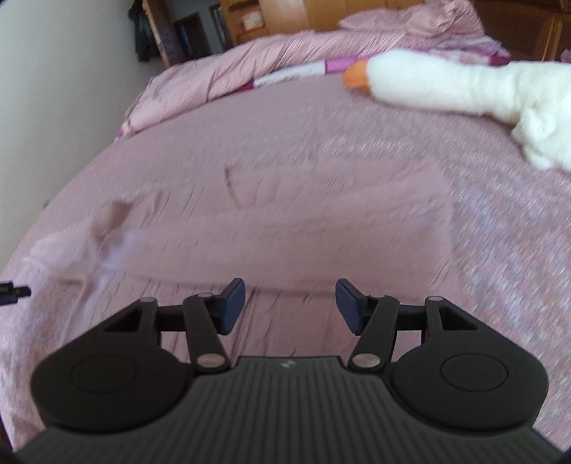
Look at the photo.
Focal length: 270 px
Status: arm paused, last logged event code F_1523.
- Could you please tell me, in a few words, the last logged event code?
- Event code F_1523.
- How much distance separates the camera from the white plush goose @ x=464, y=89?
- 349 millimetres
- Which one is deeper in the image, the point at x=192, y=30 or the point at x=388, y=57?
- the point at x=192, y=30
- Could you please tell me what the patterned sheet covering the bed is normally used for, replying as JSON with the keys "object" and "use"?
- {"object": "patterned bed sheet", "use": "covering a mattress for sleeping"}
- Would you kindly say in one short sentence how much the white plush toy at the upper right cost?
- I'm sorry, but I can't tell what the plush toy cost from this photo.
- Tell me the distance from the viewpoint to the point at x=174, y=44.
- 2491 millimetres
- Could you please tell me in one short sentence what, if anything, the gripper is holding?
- The gripper does not appear to be holding anything, as its two black fingers are apart with nothing gripped between them.
